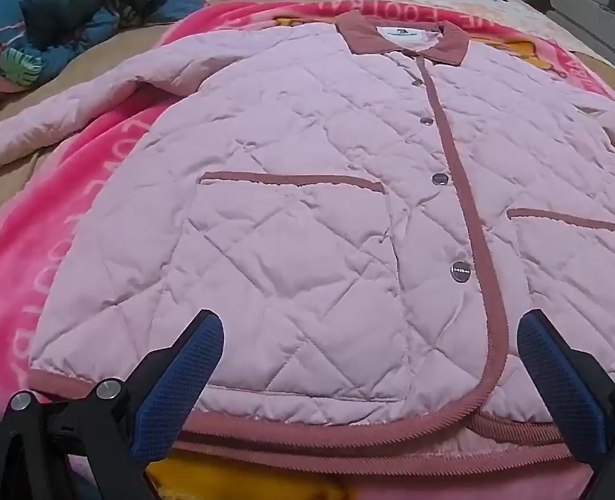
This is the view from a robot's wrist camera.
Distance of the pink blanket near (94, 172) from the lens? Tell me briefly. Maybe 33 cm.
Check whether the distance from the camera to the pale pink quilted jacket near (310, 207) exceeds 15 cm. yes
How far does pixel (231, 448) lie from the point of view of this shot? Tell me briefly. Looks like 17 cm.
